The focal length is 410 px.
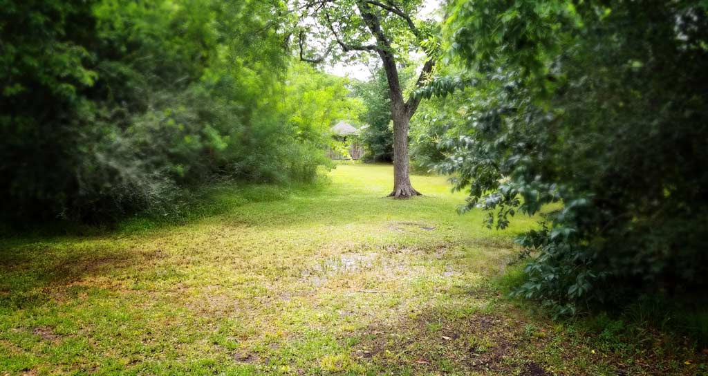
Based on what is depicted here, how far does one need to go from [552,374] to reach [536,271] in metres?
1.48

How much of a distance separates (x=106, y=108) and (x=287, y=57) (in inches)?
75.8

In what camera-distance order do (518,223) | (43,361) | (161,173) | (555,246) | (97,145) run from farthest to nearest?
1. (518,223)
2. (555,246)
3. (43,361)
4. (161,173)
5. (97,145)

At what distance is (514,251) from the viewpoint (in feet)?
21.9

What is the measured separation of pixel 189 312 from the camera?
4293 mm

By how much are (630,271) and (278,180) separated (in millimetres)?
6167

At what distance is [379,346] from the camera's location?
11.8ft

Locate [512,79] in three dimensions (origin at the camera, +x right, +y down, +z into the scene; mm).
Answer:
(1138, -776, 2920)

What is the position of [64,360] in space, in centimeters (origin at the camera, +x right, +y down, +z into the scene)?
(-232, 138, 326)

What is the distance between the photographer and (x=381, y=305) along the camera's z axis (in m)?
4.57

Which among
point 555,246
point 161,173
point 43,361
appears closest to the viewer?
point 161,173

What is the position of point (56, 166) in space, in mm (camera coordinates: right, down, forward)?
(-873, -64, 1194)

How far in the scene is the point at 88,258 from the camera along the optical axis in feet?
19.4

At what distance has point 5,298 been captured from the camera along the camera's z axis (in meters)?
4.45

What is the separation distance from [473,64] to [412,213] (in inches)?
307

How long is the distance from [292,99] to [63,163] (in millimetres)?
4682

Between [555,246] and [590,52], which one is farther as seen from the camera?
[555,246]

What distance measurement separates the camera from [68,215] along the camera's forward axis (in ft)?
9.87

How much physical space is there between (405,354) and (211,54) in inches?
113

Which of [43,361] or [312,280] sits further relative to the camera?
[312,280]

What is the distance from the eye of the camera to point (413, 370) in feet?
10.5

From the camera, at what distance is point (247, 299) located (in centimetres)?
474

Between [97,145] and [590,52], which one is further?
[590,52]
